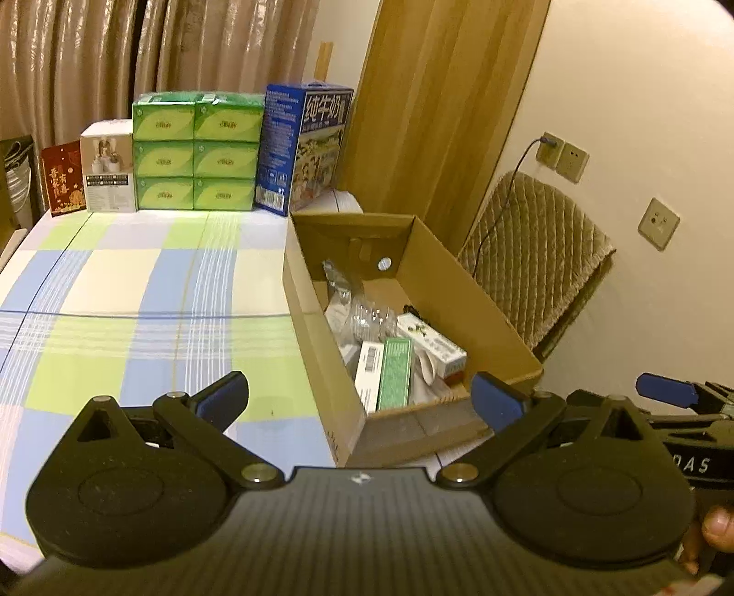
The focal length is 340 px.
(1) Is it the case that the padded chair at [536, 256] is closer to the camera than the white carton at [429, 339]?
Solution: No
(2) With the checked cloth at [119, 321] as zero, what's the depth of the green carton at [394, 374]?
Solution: -5.3 cm
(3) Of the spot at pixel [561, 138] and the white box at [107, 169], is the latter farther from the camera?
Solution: No
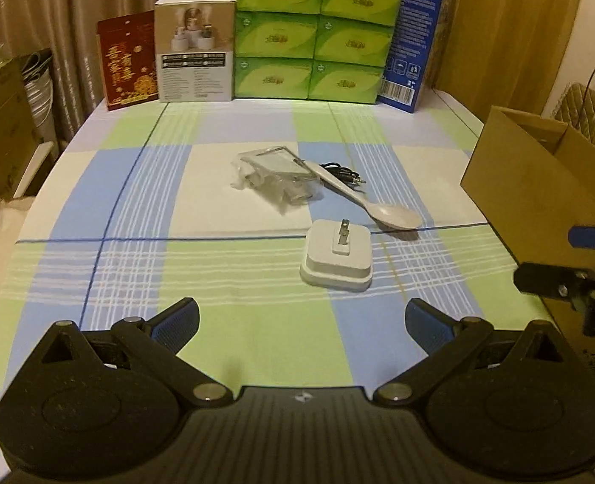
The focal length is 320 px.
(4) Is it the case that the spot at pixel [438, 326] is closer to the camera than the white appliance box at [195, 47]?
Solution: Yes
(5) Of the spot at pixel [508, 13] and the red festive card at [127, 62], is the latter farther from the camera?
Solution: No
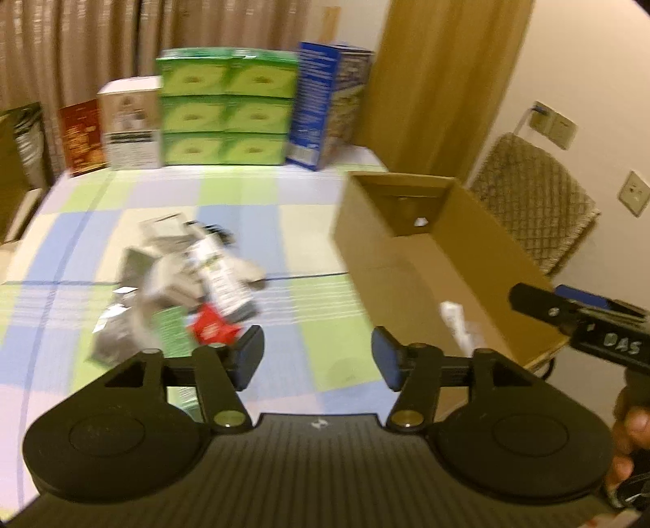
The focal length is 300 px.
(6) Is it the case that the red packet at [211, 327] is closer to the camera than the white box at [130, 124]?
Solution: Yes
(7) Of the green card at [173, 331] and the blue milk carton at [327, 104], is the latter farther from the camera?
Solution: Yes
